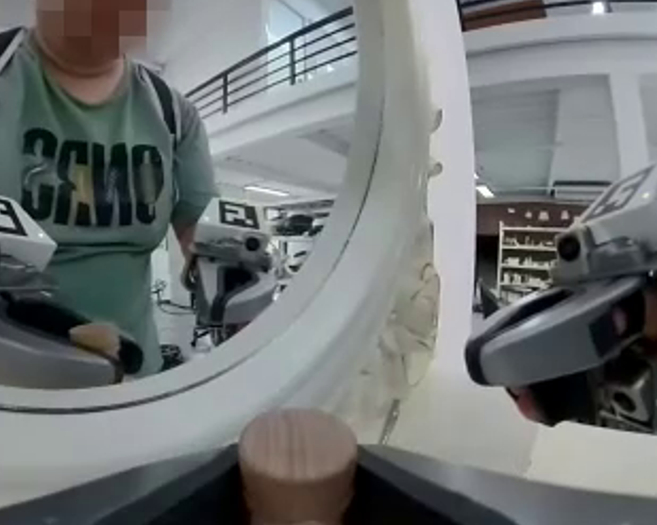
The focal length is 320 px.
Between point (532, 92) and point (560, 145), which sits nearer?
point (532, 92)

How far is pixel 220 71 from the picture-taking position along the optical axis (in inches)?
168.60

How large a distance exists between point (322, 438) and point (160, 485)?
0.046m

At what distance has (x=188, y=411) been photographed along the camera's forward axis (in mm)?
126

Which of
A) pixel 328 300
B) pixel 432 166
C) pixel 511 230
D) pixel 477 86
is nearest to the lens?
pixel 328 300

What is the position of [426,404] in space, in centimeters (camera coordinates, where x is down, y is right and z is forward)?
(17.5, 12.5, 37.6)

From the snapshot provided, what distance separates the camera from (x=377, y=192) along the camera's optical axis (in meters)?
0.294

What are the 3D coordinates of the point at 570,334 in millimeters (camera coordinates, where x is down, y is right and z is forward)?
(34, 122, 142)

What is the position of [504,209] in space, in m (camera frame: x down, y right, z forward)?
(-1.175, 3.816, 6.647)

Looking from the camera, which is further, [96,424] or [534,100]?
[534,100]

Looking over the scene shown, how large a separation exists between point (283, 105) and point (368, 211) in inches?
150.41

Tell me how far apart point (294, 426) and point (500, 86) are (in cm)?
316.5

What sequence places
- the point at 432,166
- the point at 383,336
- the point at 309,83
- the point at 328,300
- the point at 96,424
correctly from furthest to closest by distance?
the point at 309,83 > the point at 432,166 > the point at 383,336 > the point at 328,300 > the point at 96,424

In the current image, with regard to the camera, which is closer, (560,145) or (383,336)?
(383,336)

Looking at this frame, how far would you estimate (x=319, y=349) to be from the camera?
0.629 ft

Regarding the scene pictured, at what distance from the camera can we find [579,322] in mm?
141

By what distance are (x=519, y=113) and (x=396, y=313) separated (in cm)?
378.6

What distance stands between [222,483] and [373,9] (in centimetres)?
42.3

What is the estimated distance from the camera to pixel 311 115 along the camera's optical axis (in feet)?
11.255

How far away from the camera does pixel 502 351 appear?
5.98 inches

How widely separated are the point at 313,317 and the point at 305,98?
148.39 inches

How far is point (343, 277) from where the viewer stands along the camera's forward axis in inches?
9.54

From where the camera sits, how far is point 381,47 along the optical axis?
31.6cm
